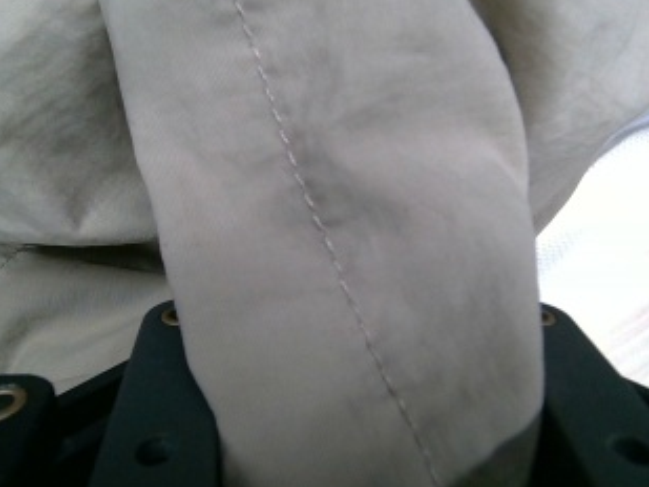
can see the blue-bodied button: No
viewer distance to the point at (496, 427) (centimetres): 6.0
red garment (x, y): Not in this picture
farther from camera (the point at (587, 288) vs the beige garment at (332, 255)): point at (587, 288)
